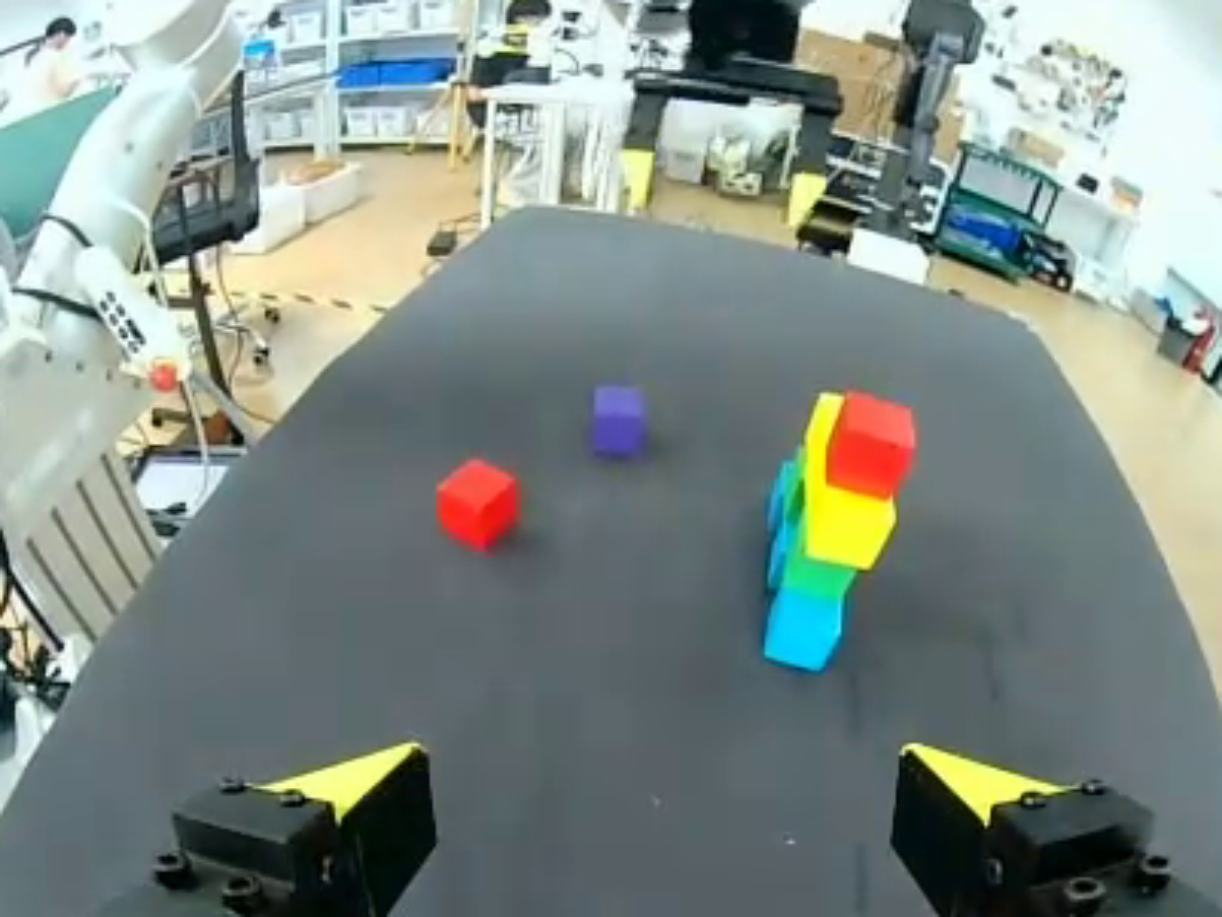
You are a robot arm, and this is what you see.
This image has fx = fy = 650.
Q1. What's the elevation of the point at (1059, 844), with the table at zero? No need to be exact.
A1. 7 inches.

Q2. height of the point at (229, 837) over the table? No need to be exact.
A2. 7 inches.

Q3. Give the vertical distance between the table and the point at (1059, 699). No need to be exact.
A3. 0 inches.

